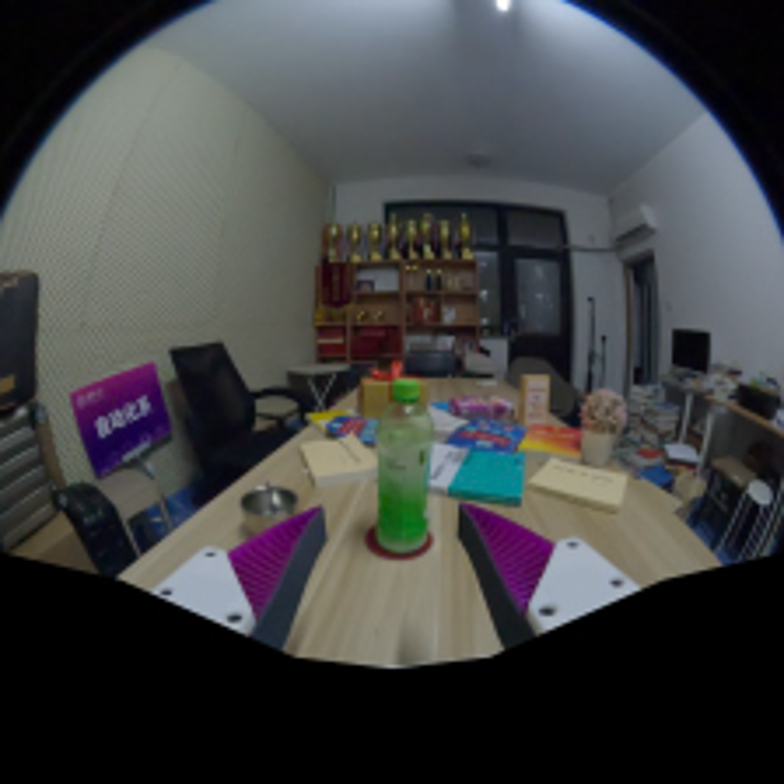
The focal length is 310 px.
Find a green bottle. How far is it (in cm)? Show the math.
Pixel: (404, 474)
Endpoints: (379, 465), (428, 465)
Span in pixels = 428 - 379 = 49 px
Real span ≈ 5.1 cm
Distance = focal length * real span / span in pixels = 310 * 5.1 / 49 = 32.3 cm
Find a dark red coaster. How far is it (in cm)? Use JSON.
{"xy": [400, 554], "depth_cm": 33.5}
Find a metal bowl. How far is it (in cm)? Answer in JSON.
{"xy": [271, 505], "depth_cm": 34.6}
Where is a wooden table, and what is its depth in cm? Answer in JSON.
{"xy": [369, 603], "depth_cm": 25.3}
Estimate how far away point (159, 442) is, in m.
1.22
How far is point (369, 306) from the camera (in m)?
3.21
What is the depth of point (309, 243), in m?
2.85
